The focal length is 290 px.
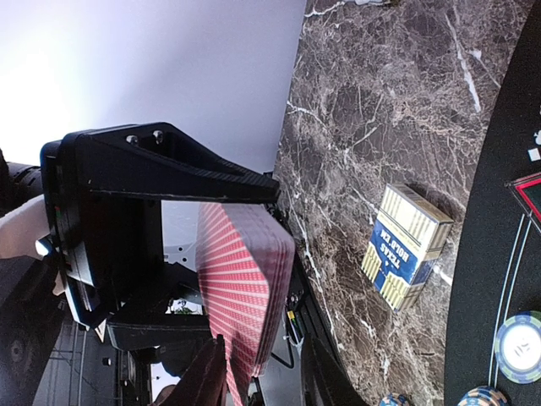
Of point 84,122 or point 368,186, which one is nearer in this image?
point 368,186

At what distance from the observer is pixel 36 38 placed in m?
0.350

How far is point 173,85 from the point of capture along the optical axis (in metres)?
0.490

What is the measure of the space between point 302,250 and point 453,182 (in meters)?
0.303

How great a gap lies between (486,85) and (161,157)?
20.1 cm

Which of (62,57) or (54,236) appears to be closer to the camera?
(54,236)

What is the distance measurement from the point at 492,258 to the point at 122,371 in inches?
222.59

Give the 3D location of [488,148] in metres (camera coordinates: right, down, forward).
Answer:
(0.146, -0.036, 0.146)

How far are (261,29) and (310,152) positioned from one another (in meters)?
0.254

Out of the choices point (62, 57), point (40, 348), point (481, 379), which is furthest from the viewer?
point (62, 57)

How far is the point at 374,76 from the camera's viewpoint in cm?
26.3

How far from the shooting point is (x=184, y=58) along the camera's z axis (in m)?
0.464

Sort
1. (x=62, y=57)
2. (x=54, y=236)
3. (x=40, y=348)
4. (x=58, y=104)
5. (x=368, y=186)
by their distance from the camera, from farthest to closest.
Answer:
(x=58, y=104) > (x=62, y=57) > (x=368, y=186) > (x=54, y=236) > (x=40, y=348)

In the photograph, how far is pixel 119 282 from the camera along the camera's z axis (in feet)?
0.454

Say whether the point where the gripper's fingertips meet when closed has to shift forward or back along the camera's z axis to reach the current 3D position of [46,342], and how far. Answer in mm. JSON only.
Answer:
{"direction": "back", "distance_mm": 17}

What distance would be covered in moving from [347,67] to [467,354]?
31.5 centimetres

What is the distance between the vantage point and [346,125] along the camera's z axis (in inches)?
12.74

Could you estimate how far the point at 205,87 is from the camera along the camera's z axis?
0.507 m

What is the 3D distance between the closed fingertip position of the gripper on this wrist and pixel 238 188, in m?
0.060

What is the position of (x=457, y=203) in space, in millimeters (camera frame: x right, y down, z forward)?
(141, 0, 177)

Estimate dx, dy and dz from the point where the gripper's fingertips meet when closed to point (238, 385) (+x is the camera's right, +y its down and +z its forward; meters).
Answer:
(-0.009, 0.016, 0.000)

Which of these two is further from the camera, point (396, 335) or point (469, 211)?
point (396, 335)

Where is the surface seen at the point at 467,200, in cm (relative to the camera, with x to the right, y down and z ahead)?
(14.3, -0.2, 16.9)

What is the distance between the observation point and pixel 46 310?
0.079 metres

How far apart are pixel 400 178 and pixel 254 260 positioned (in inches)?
8.05

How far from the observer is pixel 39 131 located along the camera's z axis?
0.459m

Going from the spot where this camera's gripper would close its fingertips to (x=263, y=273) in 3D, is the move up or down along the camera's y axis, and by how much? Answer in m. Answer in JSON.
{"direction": "up", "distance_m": 0.031}
